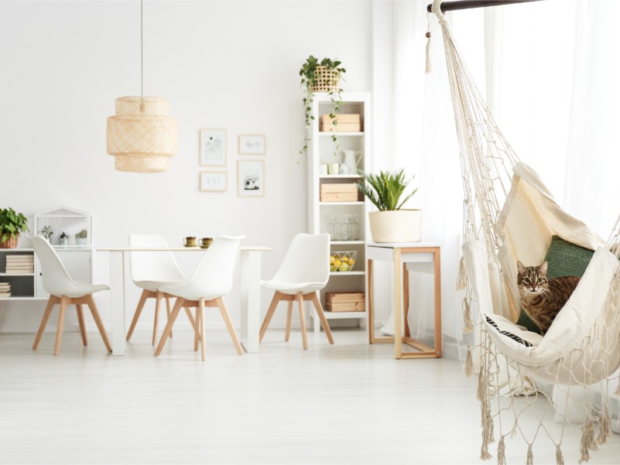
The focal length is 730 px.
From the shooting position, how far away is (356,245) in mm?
6463

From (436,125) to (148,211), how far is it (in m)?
2.67

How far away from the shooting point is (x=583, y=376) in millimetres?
2223

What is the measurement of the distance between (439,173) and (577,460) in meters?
2.79

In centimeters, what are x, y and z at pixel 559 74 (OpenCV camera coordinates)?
(128, -81, 375)

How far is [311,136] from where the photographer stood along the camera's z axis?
20.7ft

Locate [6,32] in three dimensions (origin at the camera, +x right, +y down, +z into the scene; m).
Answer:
(-2.60, -1.71, 6.30)

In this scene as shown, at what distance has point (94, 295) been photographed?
632cm

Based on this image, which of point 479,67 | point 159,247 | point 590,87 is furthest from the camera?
point 159,247

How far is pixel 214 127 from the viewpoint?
651 cm

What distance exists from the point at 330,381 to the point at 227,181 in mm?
2788

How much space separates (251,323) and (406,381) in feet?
4.63

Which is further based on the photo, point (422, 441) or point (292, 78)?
point (292, 78)

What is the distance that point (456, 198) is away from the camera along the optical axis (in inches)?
197

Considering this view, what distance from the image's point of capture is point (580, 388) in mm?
3391

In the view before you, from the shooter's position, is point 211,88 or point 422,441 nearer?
point 422,441

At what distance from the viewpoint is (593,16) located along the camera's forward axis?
331 centimetres

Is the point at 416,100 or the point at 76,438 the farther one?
the point at 416,100

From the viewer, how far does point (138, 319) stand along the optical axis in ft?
20.2

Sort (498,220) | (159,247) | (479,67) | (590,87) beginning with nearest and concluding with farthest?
(498,220), (590,87), (479,67), (159,247)

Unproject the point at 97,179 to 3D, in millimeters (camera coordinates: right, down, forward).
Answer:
(-1845, -456, 6375)

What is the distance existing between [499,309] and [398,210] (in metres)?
2.66

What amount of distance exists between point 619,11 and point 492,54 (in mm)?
1177
